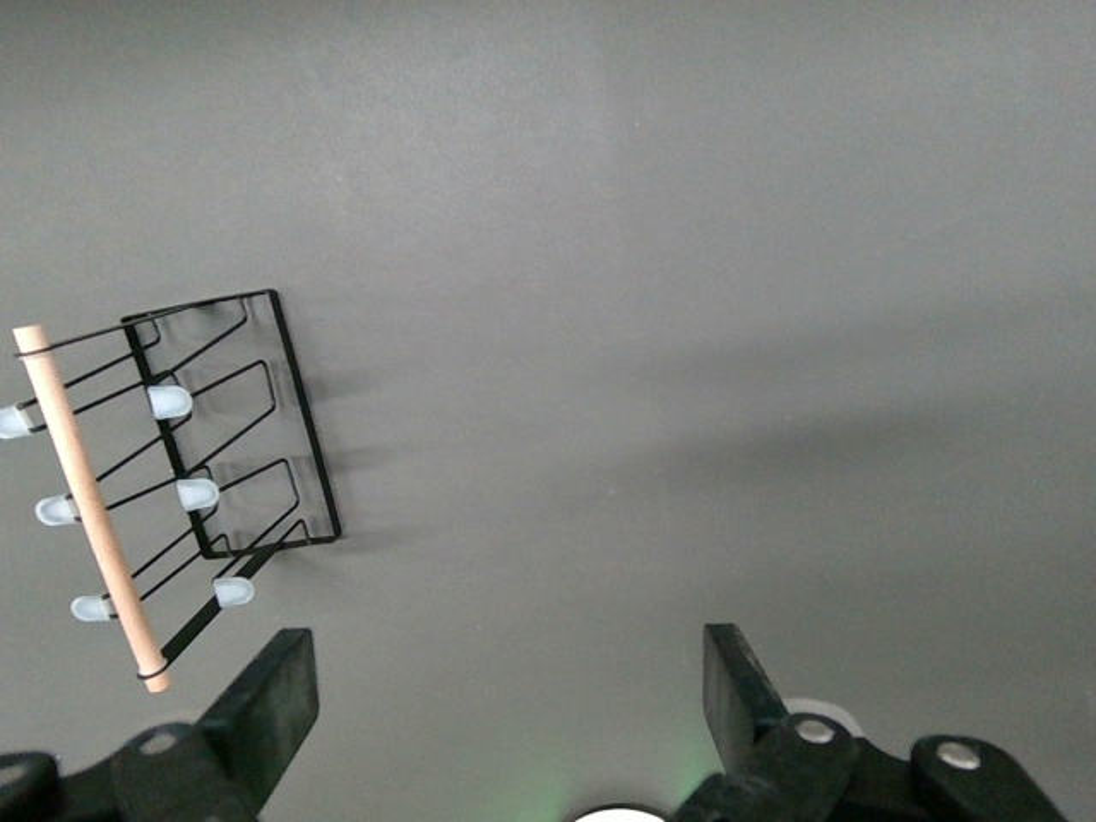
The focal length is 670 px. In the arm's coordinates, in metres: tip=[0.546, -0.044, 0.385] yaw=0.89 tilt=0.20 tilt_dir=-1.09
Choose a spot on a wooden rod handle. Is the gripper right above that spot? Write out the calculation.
Wooden rod handle: at (43, 372)
Spot straight below the gripper: (578, 367)
Error right in the picture ≈ -0.303 m
Error up in the picture ≈ 0.033 m
Picture right, in the arm's axes = (cos(yaw), sin(yaw)) = (cos(0.89), sin(0.89)) = (0.629, 0.777)
Picture up, in the arm's axes = (-sin(yaw), cos(yaw)) = (-0.777, 0.629)
Move = error right × picture right + error up × picture up = -0.303 × (0.629, 0.777) + 0.033 × (-0.777, 0.629) = (-0.216, -0.215) m
Target = tip + move = (0.546, -0.044) + (-0.216, -0.215) = (0.330, -0.259) m
Distance to move = √((-0.216)² + (-0.215)²) = 0.305 m
Lined up (within 0.02 m)? 0.305 ≥ 0.02, so no
